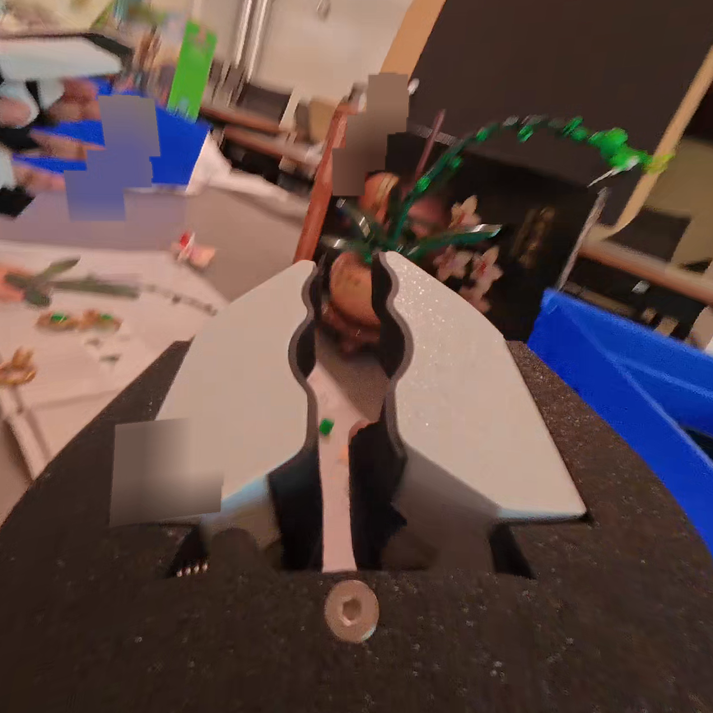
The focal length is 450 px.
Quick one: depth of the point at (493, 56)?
46.7 centimeters

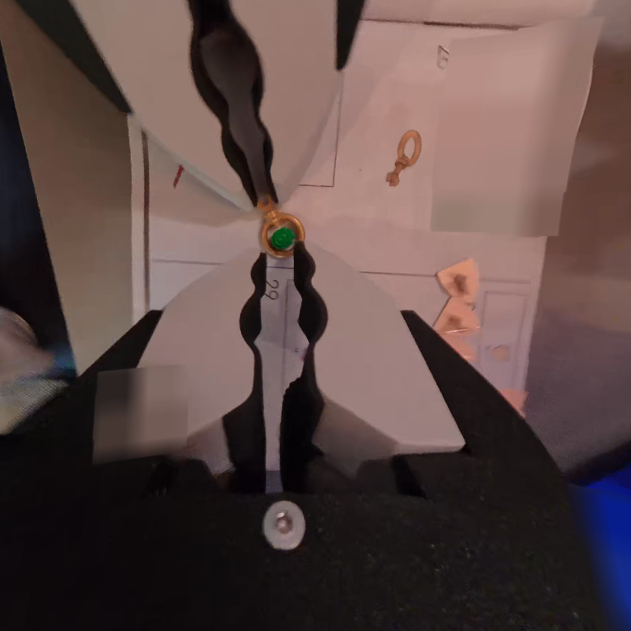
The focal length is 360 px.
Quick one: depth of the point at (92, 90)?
13.0 centimeters

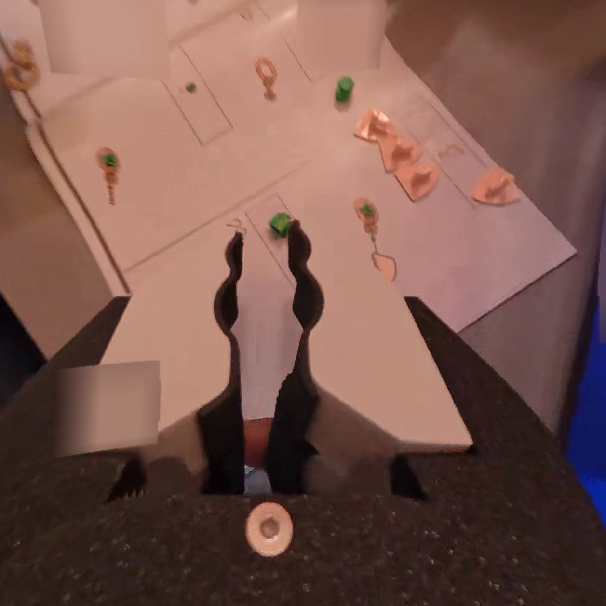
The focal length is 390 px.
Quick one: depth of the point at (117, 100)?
17.9 centimeters

